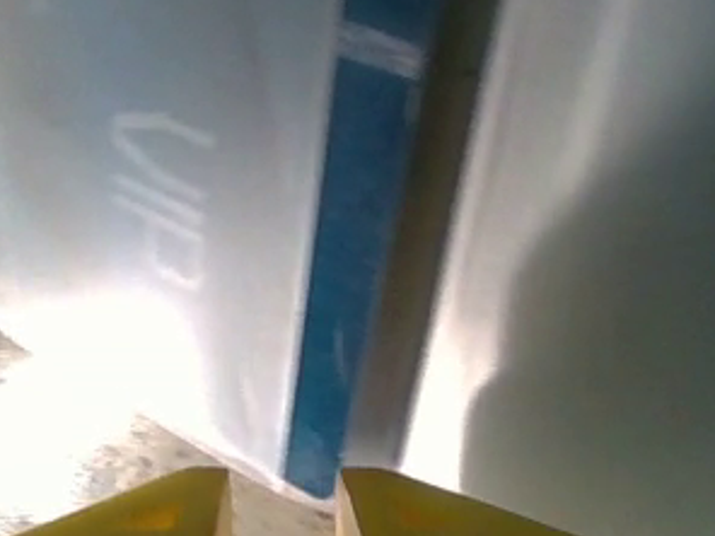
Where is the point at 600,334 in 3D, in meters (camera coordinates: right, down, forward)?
(0.021, 0.006, 0.088)

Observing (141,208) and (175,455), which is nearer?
(141,208)

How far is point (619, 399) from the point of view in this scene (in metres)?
0.09

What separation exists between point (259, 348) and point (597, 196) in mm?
38

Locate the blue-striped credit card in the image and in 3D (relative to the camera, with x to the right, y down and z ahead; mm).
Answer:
(216,10), at (-12, -22, 78)

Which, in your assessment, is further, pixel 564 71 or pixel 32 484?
pixel 32 484

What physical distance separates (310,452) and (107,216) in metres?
0.03

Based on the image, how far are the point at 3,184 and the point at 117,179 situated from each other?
21 mm

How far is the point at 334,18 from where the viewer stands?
0.240ft

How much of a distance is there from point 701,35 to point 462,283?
33mm

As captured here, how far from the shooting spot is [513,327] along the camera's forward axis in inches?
3.64

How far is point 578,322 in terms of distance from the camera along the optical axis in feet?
0.29

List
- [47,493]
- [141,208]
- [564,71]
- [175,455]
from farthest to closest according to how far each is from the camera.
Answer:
[47,493] → [175,455] → [141,208] → [564,71]

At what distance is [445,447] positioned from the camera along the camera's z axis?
4.21 inches

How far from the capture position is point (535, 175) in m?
0.08

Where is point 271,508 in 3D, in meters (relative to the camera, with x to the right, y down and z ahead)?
(-0.012, 0.033, 0.133)

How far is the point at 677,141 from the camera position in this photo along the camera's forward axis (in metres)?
0.07

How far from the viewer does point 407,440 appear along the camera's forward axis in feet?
0.35
